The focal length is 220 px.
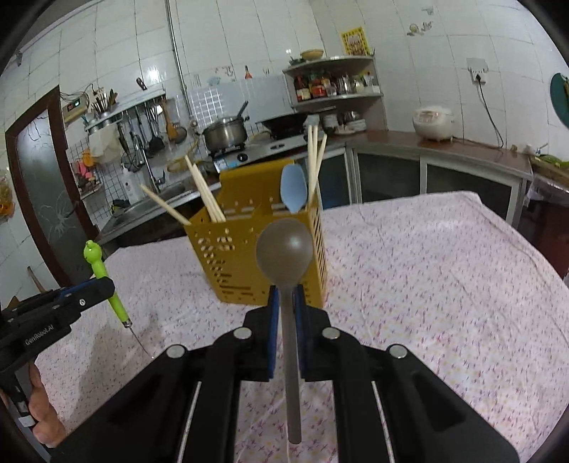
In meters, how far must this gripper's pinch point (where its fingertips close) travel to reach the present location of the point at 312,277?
0.114

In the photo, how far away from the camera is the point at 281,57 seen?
1390mm

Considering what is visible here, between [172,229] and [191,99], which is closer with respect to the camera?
[172,229]

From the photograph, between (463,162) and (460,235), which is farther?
(463,162)

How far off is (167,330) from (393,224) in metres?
0.419

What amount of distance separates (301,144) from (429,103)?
0.997 m

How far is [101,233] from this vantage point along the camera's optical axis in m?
0.823

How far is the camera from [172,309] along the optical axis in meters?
0.302

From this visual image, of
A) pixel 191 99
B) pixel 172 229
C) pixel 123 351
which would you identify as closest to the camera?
pixel 123 351

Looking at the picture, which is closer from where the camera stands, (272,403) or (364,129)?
(272,403)

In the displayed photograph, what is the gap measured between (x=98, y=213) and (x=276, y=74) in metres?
1.717

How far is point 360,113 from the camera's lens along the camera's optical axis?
5.326 ft

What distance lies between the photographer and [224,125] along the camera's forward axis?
3.422 feet

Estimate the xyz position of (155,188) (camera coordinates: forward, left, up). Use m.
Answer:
(1.177, 0.811, 0.283)

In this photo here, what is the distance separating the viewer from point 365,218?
0.411 m

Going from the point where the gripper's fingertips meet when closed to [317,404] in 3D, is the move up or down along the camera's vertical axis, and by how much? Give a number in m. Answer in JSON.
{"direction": "down", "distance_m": 0.121}

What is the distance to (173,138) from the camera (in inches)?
46.73

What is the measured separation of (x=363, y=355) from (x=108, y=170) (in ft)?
5.389

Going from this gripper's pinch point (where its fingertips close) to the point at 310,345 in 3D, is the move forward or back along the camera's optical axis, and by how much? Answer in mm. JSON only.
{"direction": "back", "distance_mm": 55}

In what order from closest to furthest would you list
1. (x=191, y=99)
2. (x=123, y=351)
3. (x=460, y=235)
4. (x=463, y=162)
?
1. (x=123, y=351)
2. (x=460, y=235)
3. (x=463, y=162)
4. (x=191, y=99)

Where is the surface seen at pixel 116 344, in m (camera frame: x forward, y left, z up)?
(0.240, 0.270, -0.178)

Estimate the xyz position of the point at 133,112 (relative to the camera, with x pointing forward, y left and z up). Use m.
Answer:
(0.982, 0.962, 0.772)

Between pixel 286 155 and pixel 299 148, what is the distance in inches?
5.20

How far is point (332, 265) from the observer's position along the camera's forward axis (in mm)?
324

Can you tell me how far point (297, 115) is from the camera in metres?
1.228

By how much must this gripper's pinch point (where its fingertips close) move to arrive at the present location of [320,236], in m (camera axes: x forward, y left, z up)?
(0.138, -0.042, 0.034)
